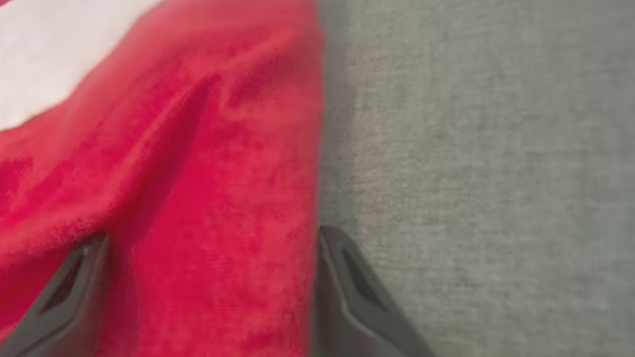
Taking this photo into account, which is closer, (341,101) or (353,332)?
(353,332)

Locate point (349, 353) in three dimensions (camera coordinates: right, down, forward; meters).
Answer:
(0.005, 0.026, 0.080)

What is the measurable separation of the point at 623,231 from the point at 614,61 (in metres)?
0.029

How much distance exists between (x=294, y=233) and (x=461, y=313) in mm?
28

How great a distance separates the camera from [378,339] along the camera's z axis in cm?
7.6

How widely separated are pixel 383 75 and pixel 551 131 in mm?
32

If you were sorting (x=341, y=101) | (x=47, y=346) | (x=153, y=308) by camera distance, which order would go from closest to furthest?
(x=47, y=346), (x=153, y=308), (x=341, y=101)

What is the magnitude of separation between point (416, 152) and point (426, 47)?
0.024 m

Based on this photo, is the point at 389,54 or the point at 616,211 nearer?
the point at 616,211

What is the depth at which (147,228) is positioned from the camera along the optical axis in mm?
93

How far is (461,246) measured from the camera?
0.088 metres

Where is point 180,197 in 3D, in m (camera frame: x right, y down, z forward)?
(-0.025, 0.004, 0.092)

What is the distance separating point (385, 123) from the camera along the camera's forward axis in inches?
4.05

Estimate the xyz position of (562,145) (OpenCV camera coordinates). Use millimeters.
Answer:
(38, -5, 90)

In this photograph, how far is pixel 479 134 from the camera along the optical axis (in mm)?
95

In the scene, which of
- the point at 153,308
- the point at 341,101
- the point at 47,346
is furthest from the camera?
the point at 341,101

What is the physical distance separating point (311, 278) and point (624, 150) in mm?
51

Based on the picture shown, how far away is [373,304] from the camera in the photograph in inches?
3.24

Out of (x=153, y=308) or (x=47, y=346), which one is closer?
(x=47, y=346)

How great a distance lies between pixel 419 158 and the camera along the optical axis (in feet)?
0.319

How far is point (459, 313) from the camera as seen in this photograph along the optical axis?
8.4cm

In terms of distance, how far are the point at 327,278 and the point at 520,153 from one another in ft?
0.124

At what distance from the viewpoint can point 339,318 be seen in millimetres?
81
